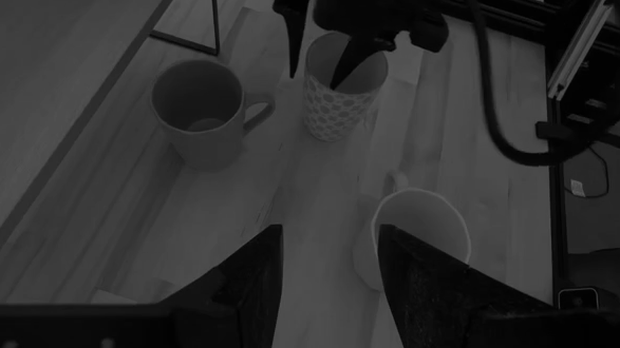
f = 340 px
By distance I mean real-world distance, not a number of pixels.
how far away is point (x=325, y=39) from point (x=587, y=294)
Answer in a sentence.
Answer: My estimate is 0.374 m.
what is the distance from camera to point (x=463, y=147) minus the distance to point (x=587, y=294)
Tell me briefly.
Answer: Looks like 0.110 m.
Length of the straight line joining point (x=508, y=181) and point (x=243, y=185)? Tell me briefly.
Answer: Estimated: 0.339 m.
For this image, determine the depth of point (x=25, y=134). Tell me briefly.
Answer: Depth: 0.225 m.
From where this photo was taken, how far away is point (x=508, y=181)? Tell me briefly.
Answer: About 0.446 m from the camera.
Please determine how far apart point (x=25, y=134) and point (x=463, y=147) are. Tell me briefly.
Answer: Just about 0.459 m.
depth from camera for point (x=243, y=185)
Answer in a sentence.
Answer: Its depth is about 0.388 m.
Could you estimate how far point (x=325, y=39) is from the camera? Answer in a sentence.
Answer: The camera is 0.350 m from point (x=325, y=39).
